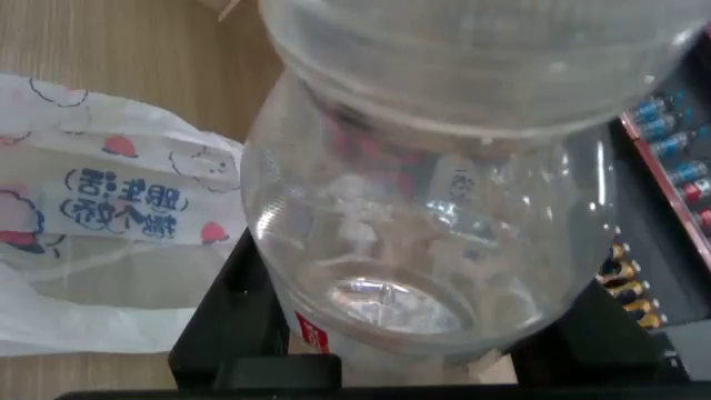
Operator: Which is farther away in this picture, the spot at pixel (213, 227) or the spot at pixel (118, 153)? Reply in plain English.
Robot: The spot at pixel (213, 227) is more distant.
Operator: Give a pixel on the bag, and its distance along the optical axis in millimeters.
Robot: (99, 222), 339 millimetres
